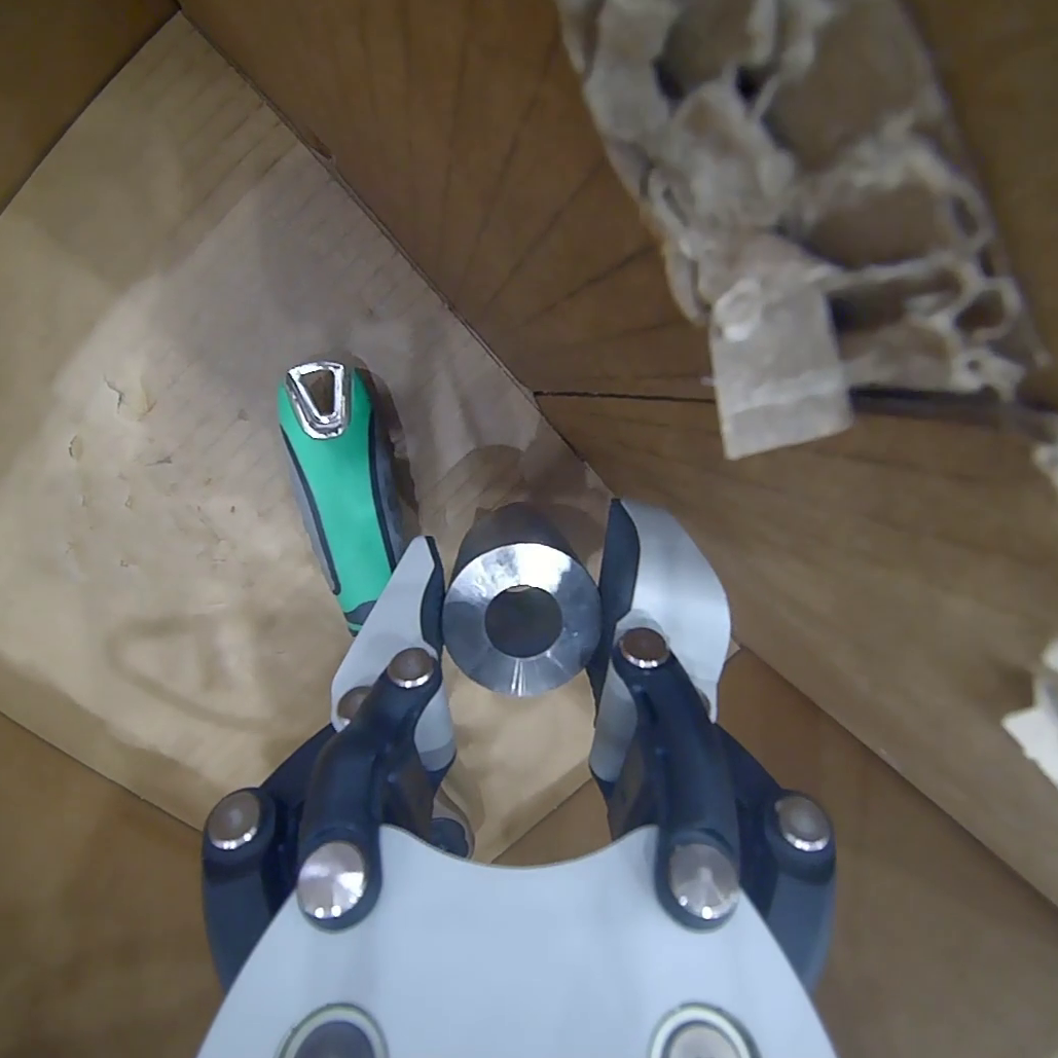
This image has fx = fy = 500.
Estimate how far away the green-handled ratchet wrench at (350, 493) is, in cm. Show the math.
Real size ≈ 2.7 cm
Opposite edges: (298, 504), (394, 485)
Apparent size = √((394 - 298)² + (504 - 485)²) = 98 px
Depth = focal length × real size / apparent size = 500 × 2.7 / 98 = 13.8 cm
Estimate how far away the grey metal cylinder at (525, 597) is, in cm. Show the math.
Real size ≈ 3.4 cm
Opposite edges: (449, 652), (578, 560)
Apparent size = √((578 - 449)² + (652 - 560)²) = 158 px
Depth = focal length × real size / apparent size = 500 × 3.4 / 158 = 10.8 cm
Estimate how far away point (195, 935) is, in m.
0.169
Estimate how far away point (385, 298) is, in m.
0.153
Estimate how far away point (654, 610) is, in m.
0.099
